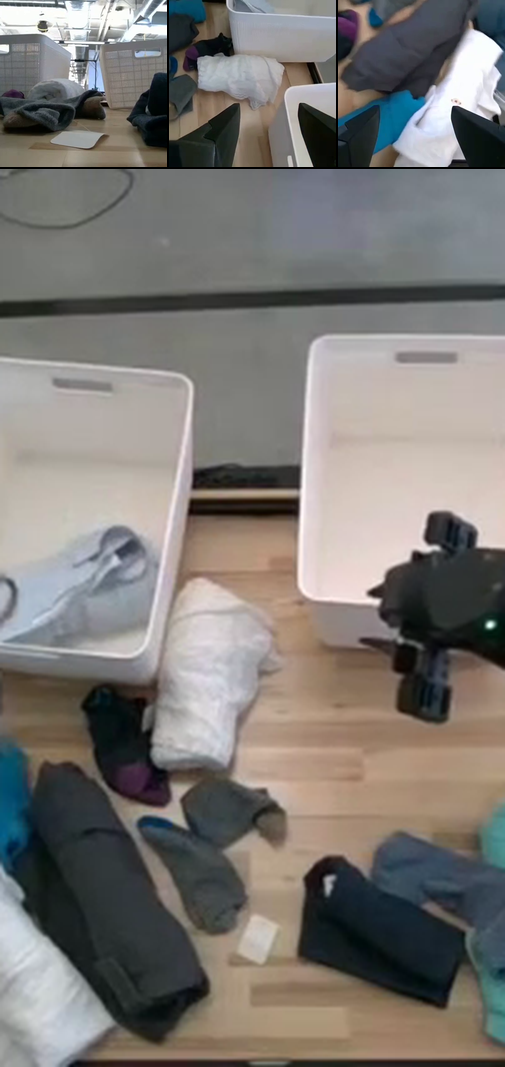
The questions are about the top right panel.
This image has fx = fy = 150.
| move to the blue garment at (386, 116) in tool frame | left by 1.3 inches, down by 2.5 inches and forward by 3.8 inches |
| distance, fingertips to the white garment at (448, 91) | 6.4 inches |
